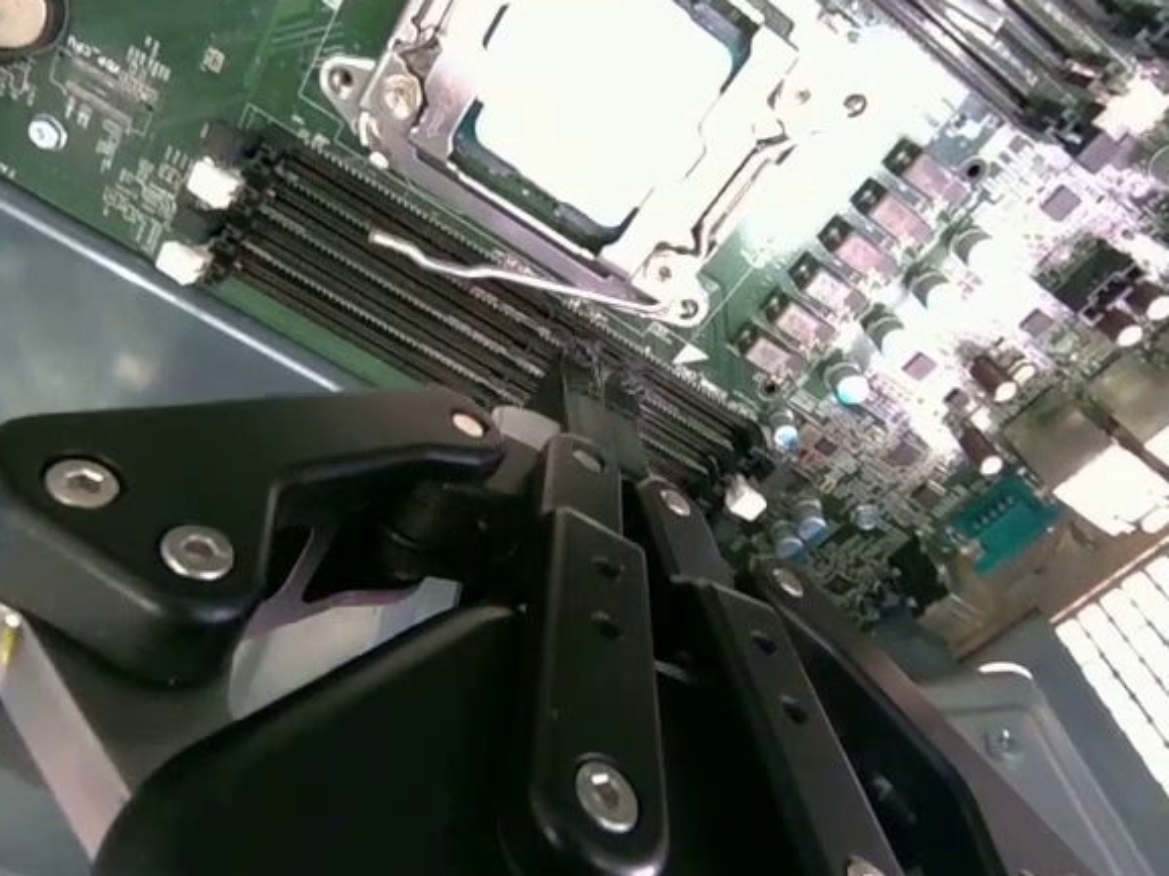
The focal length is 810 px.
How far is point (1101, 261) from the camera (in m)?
0.18
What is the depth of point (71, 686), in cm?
6.7
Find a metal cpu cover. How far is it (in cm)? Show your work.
Pixel: (553, 88)
Edge pixels: (401, 16), (748, 185)
Span in the image = sqrt((748 - 401)**2 + (185 - 16)**2) = 386 px
True span ~ 8.0 cm
Distance from the camera = focal length * true span / span in the image = 810 * 8.0 / 386 = 16.8 cm
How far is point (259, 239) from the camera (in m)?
0.19
